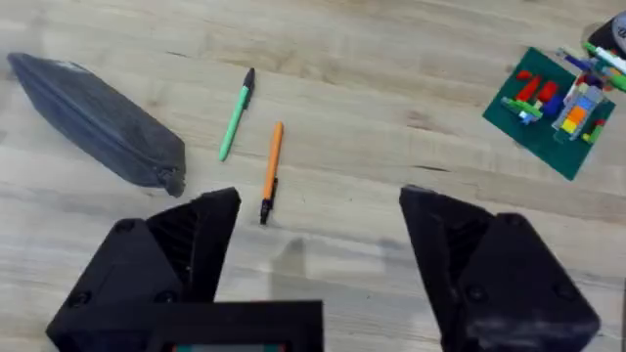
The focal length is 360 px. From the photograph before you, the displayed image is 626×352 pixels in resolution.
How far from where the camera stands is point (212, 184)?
482 mm

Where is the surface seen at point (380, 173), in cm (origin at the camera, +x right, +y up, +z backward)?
(8.9, -0.4, -50.6)

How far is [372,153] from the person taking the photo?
1.683 ft

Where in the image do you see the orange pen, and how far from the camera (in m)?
(271,168), 0.486 m

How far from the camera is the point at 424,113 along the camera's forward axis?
53.7 cm

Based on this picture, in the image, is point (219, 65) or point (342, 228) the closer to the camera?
point (342, 228)

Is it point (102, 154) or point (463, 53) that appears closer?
point (102, 154)

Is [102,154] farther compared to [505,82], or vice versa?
[505,82]

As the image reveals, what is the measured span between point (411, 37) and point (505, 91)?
16.9 cm

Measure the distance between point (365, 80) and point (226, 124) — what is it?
21.7 cm

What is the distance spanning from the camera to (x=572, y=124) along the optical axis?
47.3 cm

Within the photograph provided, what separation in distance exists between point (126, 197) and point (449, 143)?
45.5cm

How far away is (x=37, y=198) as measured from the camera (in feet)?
1.505

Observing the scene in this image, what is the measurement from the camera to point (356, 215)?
48.8 cm

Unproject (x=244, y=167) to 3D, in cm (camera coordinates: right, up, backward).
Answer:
(-10.1, 0.4, -49.2)

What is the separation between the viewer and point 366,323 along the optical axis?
1.488ft

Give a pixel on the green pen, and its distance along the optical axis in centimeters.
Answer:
(235, 115), 50.2 centimeters

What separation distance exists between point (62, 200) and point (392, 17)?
547 millimetres

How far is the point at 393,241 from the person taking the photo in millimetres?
483

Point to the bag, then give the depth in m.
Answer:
[98, 116], 0.399 m
